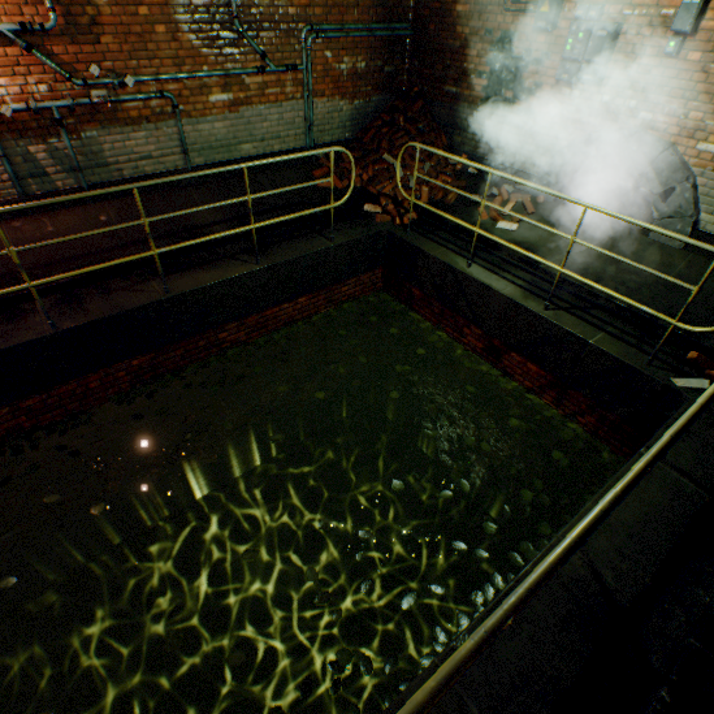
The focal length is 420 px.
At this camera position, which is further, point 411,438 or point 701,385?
point 411,438

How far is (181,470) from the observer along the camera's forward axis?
23.1 feet

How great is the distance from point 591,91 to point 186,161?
19.6 ft

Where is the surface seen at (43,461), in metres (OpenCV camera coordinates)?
(-4.07, 1.36, 5.37)

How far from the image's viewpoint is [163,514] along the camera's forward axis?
7347mm

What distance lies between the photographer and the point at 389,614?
6930 mm

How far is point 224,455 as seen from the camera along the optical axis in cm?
751

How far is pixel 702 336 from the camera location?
468 centimetres

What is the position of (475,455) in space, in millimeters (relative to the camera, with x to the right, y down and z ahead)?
(2087, 1753, 7333)

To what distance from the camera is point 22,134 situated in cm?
526

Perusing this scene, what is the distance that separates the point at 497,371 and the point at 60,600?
772 cm

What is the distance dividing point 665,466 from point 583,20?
5.76 meters

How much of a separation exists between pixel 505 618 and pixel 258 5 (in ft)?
25.6

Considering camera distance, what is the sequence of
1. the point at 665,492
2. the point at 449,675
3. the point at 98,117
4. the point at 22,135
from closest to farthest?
the point at 449,675 < the point at 665,492 < the point at 22,135 < the point at 98,117

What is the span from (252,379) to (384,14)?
6656 mm

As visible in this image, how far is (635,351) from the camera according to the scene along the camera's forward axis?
4615 mm

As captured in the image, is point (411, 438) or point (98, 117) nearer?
point (98, 117)

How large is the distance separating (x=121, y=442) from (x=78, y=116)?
14.5 feet

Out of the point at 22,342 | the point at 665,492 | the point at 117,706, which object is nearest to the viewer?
the point at 665,492

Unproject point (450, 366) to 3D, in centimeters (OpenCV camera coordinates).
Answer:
(156, 16, 693)

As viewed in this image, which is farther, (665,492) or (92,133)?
(92,133)

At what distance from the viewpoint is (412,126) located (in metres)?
8.01

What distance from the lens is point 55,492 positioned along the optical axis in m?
5.73
